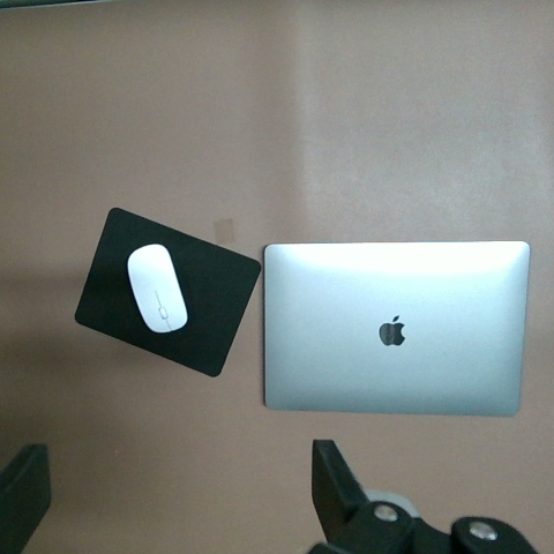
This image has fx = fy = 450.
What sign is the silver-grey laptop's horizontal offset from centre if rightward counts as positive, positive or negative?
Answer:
positive
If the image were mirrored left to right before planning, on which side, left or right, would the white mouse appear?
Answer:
right
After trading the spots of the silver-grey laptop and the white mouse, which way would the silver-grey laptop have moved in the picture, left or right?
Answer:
left
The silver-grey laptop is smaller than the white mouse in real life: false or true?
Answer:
false
